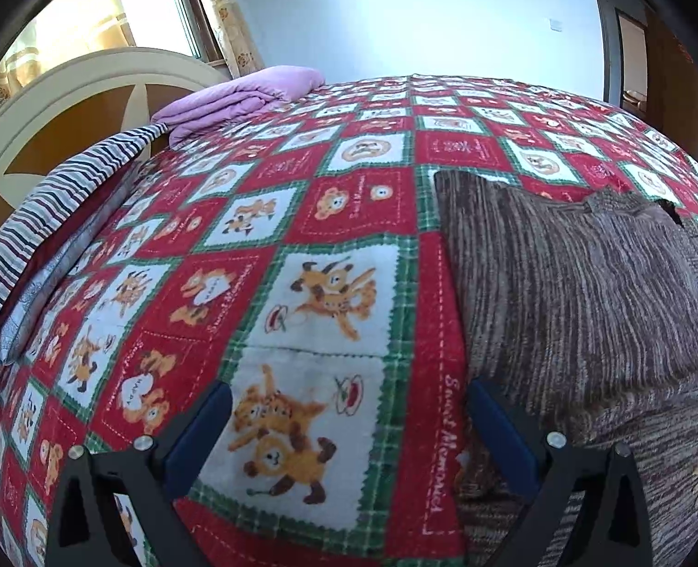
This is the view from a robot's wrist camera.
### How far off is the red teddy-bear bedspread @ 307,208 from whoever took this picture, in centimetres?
21.7 cm.

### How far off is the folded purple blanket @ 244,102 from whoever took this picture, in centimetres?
63.6 cm.

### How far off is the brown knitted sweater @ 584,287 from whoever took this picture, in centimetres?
11.2 cm.

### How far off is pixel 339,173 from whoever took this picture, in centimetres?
24.6 cm.

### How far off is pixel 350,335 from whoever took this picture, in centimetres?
12.6 cm.

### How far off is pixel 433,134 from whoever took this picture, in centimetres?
27.7 cm.

